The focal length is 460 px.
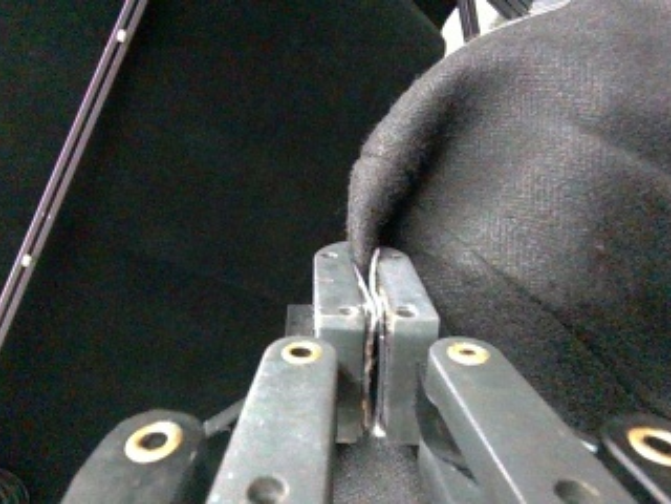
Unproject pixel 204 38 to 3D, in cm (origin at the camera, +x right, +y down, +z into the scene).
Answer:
(-32.0, -52.0, 109.6)

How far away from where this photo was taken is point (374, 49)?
1.332 metres

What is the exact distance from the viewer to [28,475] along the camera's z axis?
3.748 ft

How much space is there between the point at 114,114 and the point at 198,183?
0.823 feet

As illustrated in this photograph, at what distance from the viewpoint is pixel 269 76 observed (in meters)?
1.196

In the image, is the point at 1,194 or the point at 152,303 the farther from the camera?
the point at 152,303

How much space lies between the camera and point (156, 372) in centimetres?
123.4

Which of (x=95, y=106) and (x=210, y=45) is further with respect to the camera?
(x=210, y=45)

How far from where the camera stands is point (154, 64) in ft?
3.449

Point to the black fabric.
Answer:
(590,190)

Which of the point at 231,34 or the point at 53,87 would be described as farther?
the point at 231,34

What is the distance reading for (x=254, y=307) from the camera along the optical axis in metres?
1.325

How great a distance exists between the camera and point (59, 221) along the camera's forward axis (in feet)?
3.378

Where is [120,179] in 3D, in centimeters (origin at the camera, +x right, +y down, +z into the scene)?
(-51.7, -17.4, 107.4)

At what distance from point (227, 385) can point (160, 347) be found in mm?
240

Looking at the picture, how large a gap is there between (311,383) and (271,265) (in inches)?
49.82

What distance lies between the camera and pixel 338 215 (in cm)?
138.9

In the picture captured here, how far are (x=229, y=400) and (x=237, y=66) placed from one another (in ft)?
3.099
